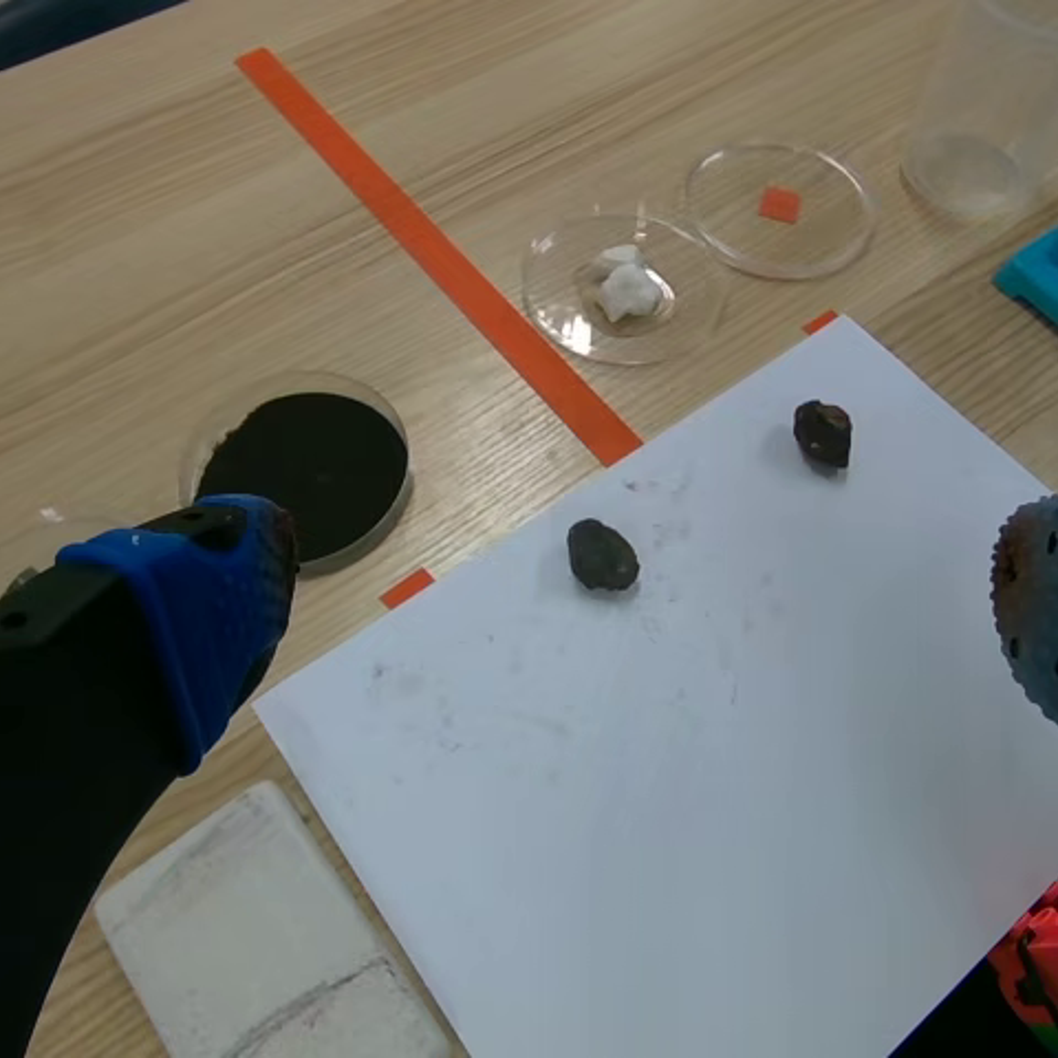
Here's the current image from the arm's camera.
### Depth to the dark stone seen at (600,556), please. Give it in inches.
The dark stone seen at (600,556) has a depth from the camera of 12.4 in.

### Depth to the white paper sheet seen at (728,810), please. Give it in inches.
The white paper sheet seen at (728,810) has a depth from the camera of 11.3 in.

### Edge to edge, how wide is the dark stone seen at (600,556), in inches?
For the dark stone seen at (600,556), the width is 1.0 in.

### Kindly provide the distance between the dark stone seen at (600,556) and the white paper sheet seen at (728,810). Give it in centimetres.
A straight line from the dark stone seen at (600,556) to the white paper sheet seen at (728,810) would be 9.8 cm long.

